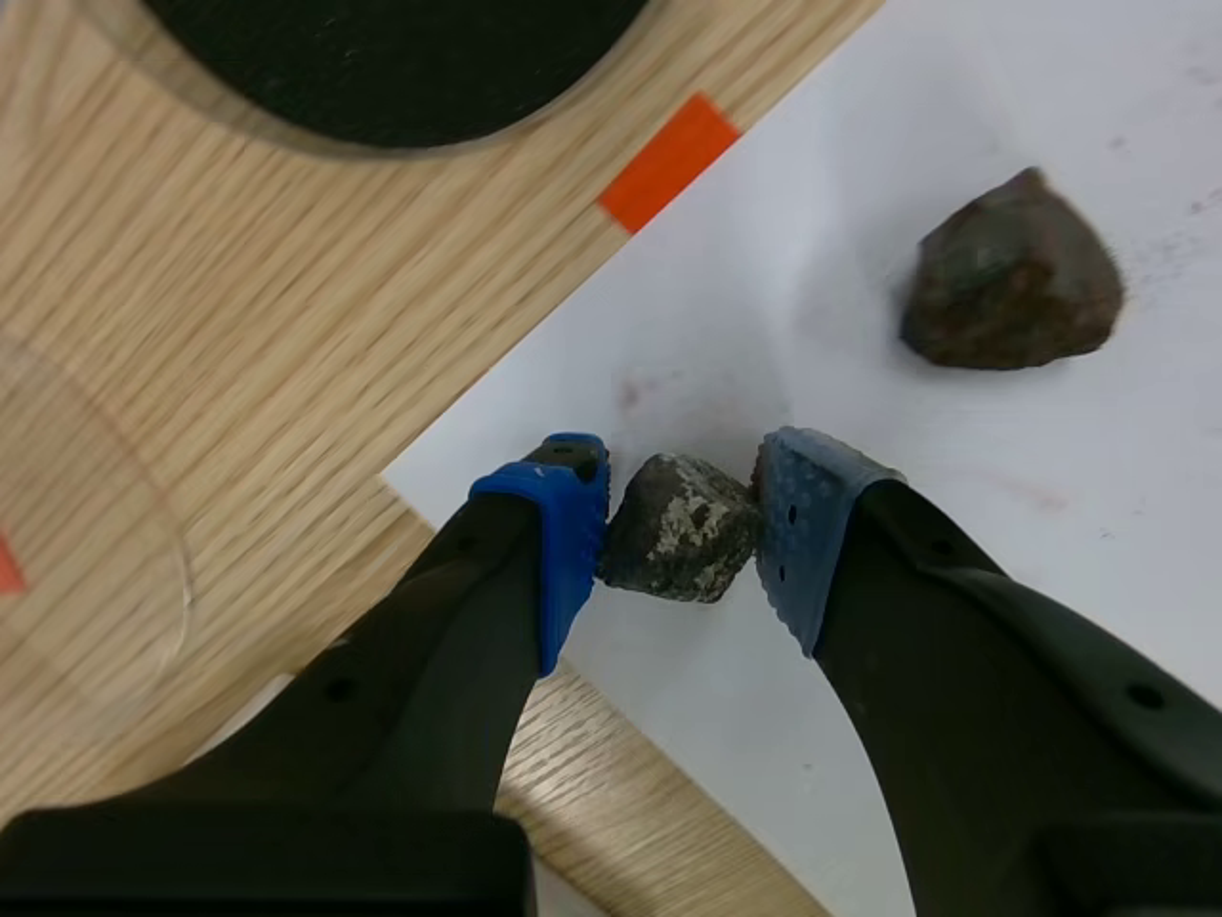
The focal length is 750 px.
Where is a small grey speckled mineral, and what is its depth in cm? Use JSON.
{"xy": [684, 526], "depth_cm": 11.3}
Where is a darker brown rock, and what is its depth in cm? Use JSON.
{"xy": [1020, 287], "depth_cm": 8.6}
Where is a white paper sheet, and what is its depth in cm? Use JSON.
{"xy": [739, 319], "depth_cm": 11.1}
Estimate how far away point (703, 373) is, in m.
0.115
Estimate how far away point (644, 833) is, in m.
0.154
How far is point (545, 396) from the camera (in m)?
0.119
